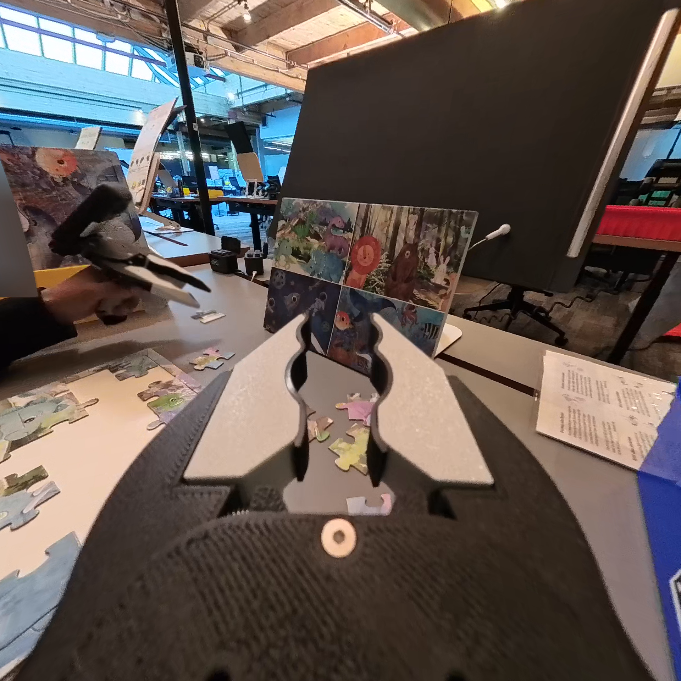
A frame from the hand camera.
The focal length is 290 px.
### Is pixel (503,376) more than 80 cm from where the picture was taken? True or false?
false

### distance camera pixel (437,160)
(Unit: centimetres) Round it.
roughly 35 cm

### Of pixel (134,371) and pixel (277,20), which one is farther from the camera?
pixel (277,20)

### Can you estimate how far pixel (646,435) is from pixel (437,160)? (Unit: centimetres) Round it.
roughly 39 cm

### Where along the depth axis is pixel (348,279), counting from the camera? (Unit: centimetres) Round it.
roughly 40 cm

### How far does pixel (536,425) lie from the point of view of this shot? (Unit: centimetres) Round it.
roughly 32 cm

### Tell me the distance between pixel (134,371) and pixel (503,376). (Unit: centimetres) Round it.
roughly 51 cm

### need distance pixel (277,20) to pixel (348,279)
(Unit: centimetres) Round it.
roughly 670 cm

